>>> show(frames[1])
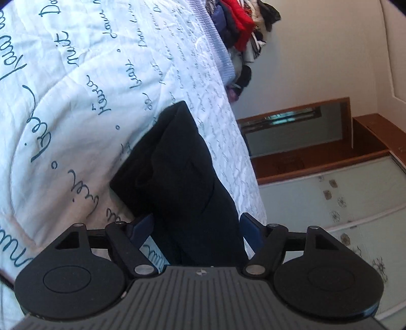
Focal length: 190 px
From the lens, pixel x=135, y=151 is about 17.1 cm away.
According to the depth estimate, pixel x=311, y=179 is 169.0 cm from the camera.
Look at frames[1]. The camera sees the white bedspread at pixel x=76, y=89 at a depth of 11.8 cm.
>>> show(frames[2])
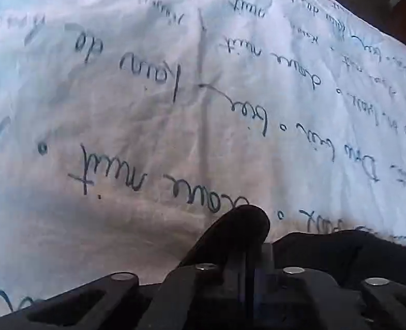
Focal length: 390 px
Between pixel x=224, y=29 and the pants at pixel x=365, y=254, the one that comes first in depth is the pants at pixel x=365, y=254.
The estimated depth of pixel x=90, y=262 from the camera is 13.9 cm.
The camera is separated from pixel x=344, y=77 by 33.7 cm.
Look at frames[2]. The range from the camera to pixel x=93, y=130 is 17.1 cm.
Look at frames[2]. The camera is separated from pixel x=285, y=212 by 20.7 cm.
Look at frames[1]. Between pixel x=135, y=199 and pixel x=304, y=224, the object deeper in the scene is pixel x=304, y=224.
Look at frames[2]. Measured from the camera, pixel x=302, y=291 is 9.5 cm away.
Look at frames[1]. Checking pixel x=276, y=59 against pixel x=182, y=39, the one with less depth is pixel x=182, y=39.
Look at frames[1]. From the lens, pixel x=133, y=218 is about 15.7 cm away.
